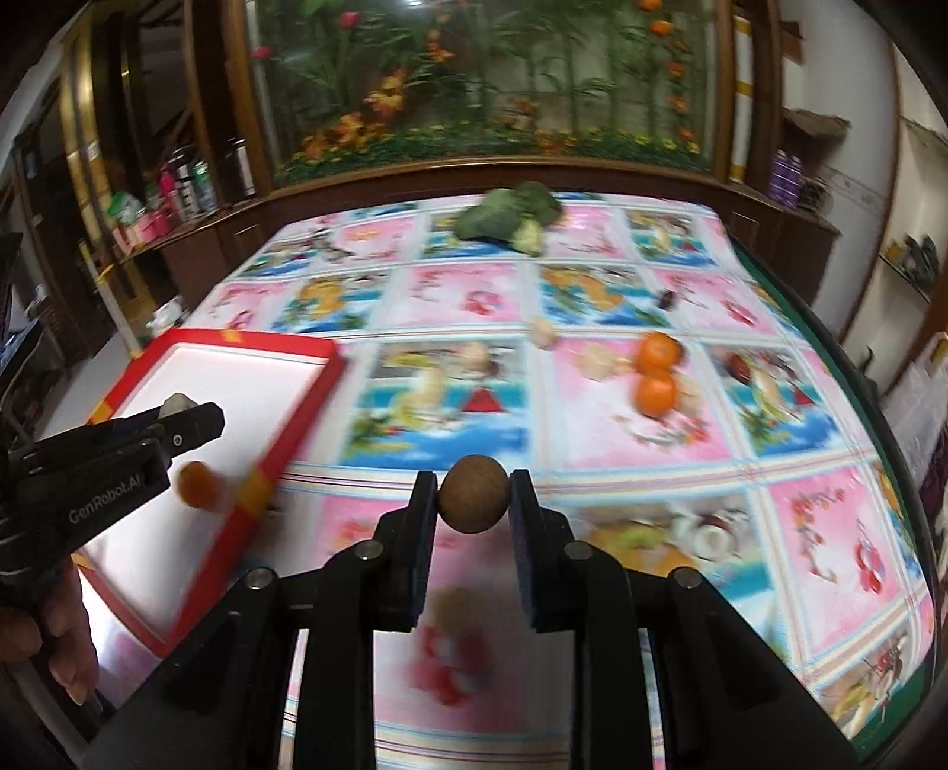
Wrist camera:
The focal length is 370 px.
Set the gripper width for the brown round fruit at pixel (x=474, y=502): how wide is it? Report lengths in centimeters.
about 2.2 centimeters
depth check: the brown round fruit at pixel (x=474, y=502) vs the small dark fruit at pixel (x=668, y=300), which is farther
the small dark fruit
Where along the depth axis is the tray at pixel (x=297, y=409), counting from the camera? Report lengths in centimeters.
about 21.7 centimeters
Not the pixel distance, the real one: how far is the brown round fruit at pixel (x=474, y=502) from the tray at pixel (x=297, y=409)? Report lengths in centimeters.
about 15.9 centimeters
